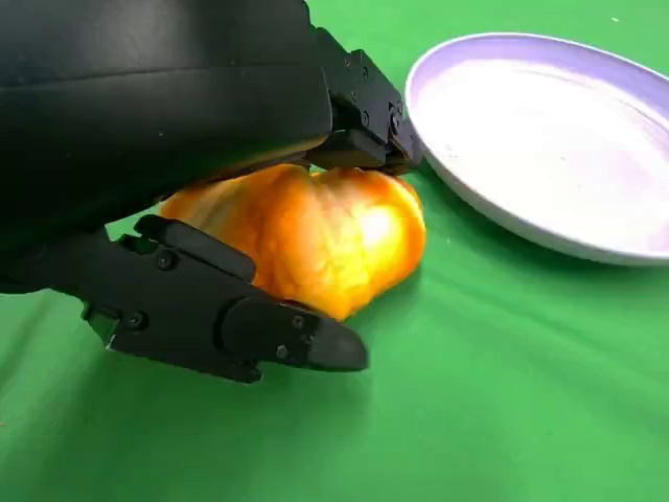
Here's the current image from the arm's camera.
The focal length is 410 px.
So how far away from us is the plate near (544, 137) in this picture? No need to be exact. 24 centimetres
What is the true 3D distance from the spot at (130, 117) to the plate near (544, 137)? No need to be exact. 24 centimetres
What depth does the camera see the spot at (130, 117) at? No need to be exact. 6 centimetres
